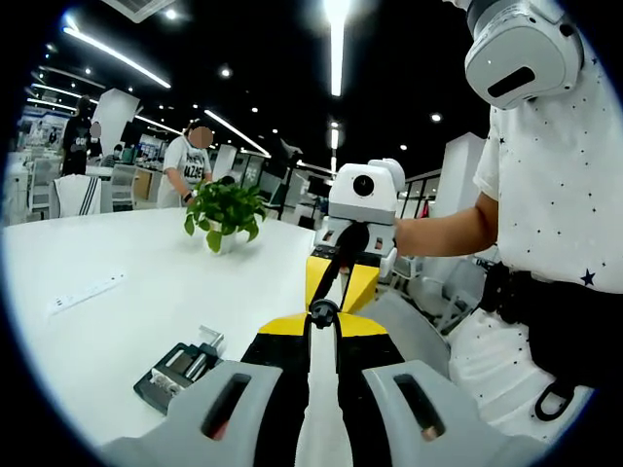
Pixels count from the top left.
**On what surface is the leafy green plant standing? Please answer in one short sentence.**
The leafy green plant is standing on the white table.

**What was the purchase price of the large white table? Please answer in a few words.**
The photo cannot show that.

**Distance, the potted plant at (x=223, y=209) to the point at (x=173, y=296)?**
around 15.7 inches

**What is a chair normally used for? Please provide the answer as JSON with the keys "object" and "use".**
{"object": "chair", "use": "sitting"}

